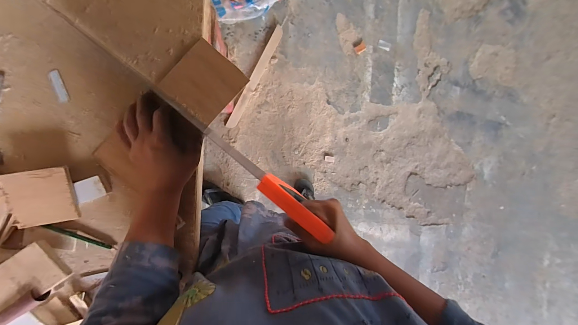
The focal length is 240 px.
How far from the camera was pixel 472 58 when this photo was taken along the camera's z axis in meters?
1.295

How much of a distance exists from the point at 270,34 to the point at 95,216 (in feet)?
3.462

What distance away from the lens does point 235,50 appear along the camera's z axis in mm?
1141

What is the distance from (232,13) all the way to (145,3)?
2.702 ft

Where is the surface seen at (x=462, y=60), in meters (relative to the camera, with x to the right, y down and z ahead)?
(0.919, -0.541, 1.289)

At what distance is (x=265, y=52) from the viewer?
115.3cm

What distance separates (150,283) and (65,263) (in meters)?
0.194

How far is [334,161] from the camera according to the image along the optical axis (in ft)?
4.145

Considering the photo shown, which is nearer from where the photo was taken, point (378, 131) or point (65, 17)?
point (65, 17)

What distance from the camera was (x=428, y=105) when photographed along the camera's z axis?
127.5 cm

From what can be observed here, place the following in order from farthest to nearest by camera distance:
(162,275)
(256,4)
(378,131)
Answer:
(378,131) → (256,4) → (162,275)

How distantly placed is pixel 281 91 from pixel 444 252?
1.312 m

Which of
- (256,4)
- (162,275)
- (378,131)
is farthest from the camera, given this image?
(378,131)

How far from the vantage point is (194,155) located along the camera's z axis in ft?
1.251

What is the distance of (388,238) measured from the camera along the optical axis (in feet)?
4.432

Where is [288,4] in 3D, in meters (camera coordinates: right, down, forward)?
(-0.001, -0.754, 1.161)

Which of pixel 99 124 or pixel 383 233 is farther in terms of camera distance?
pixel 383 233

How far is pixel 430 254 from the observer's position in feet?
4.624

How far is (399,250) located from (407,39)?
1.125 meters

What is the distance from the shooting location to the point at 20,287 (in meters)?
0.351

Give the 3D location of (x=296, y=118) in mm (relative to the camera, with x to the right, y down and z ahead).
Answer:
(35, -223, 1217)

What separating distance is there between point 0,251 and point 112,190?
0.577 feet

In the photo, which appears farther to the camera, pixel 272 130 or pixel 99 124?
pixel 272 130
